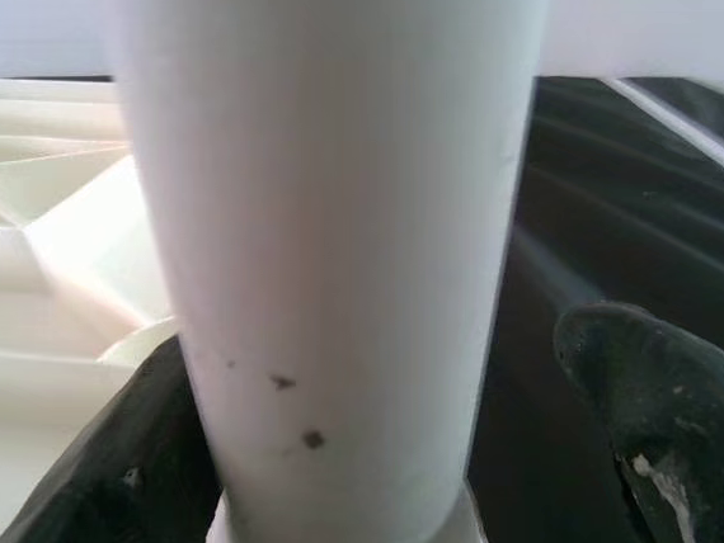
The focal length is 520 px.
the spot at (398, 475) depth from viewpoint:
6.3 centimeters
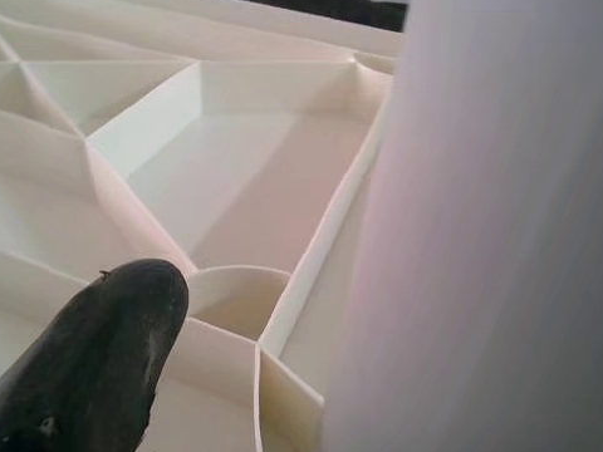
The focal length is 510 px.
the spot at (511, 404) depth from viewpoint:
6.5 centimeters
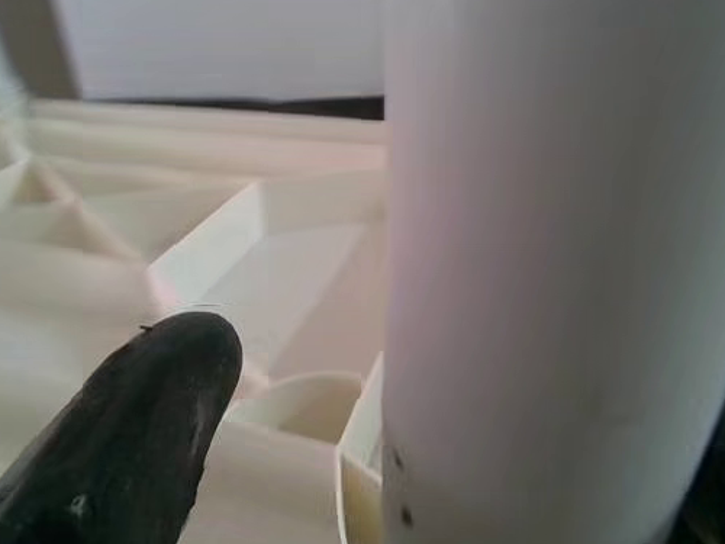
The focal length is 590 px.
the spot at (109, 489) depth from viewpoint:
6.1 centimeters
